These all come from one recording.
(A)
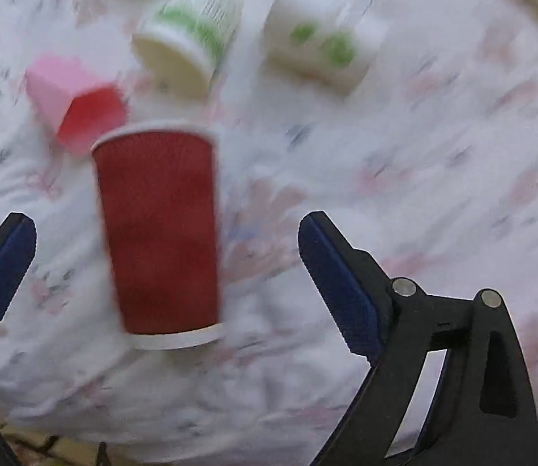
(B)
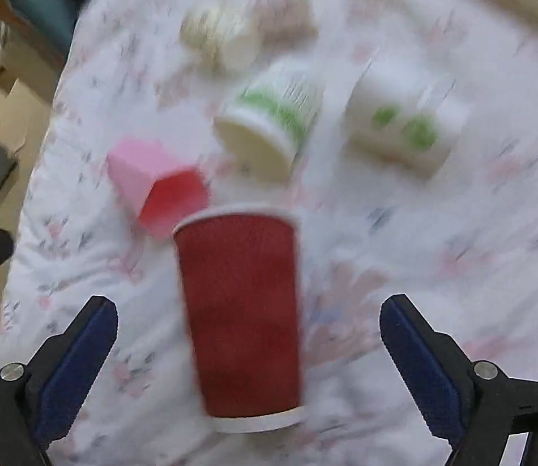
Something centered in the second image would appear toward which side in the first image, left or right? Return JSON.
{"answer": "left"}
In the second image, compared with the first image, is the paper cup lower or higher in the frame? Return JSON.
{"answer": "lower"}
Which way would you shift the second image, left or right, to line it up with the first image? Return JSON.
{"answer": "left"}
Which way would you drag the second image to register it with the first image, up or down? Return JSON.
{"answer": "up"}
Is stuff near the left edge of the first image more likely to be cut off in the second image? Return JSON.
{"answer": "no"}
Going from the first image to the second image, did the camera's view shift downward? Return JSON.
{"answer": "no"}
